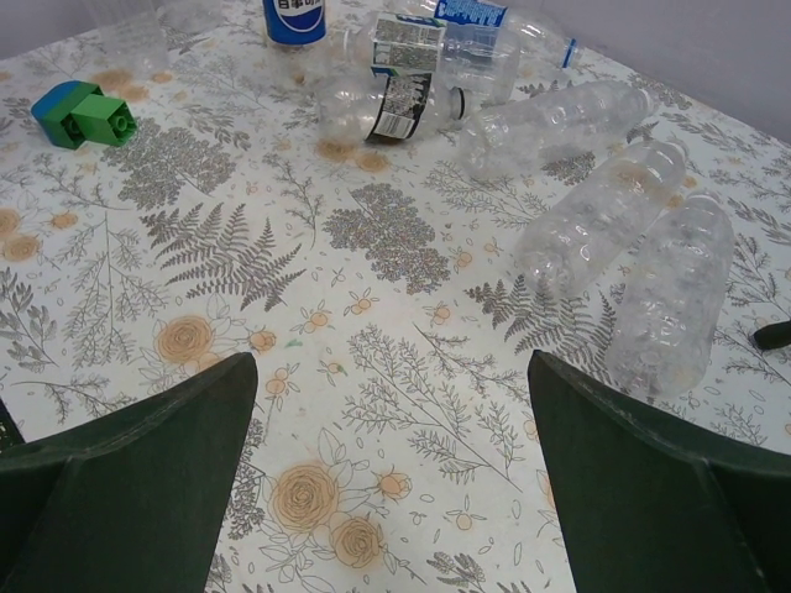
Q1. Report fingertip-to-bottle seen at (x=658, y=355) range.
A1. About 22.2 cm.

